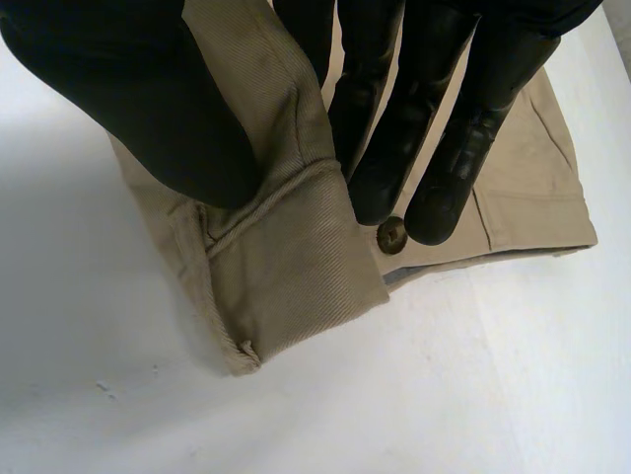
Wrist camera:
- Pick the nearer of the spot at (85, 181) and the spot at (340, 436).
- the spot at (85, 181)
- From this vantage point, how far off is the spot at (82, 405)? Use m.
- 0.120 m
- What is the Euclidean distance between the spot at (317, 430) and the spot at (340, 436)? Use m.
- 0.012 m
- Please verify whether the lens is less than 0.3 m from the spot at (317, 430). (yes/no)
- yes
